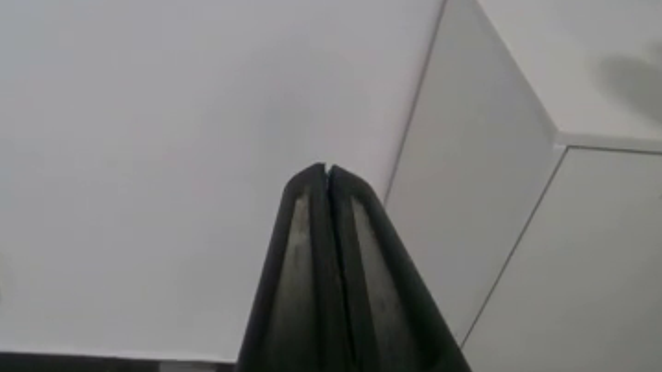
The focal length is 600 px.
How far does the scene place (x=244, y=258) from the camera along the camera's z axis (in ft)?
2.349

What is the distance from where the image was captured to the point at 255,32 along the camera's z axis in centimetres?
53.6

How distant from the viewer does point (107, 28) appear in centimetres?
51.8

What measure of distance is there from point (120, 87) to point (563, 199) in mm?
397

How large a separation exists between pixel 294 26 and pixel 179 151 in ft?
0.573

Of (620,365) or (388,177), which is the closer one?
(620,365)

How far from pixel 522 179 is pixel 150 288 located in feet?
1.690

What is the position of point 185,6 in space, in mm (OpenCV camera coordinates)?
(-125, -153, 515)

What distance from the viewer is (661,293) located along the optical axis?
0.422 metres

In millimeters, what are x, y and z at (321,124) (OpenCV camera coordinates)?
(-11, -61, 602)

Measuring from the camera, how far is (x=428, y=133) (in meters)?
0.543

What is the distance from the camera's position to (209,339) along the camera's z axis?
812 mm

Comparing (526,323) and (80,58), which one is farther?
(80,58)

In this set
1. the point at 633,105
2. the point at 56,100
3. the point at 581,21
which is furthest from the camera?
the point at 56,100

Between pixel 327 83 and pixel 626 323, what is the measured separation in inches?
12.39

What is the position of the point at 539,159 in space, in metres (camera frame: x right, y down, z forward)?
(0.114, -0.015, 0.348)

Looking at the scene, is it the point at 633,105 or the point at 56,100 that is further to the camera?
the point at 56,100

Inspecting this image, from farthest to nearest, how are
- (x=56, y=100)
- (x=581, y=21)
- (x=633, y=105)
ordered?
(x=56, y=100), (x=581, y=21), (x=633, y=105)

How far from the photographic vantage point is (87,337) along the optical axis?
791 millimetres

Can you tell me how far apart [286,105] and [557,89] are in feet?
0.931

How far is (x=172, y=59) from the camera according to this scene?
0.544 m

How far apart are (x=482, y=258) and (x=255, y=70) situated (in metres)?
0.271

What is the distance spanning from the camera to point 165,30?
52.5 centimetres
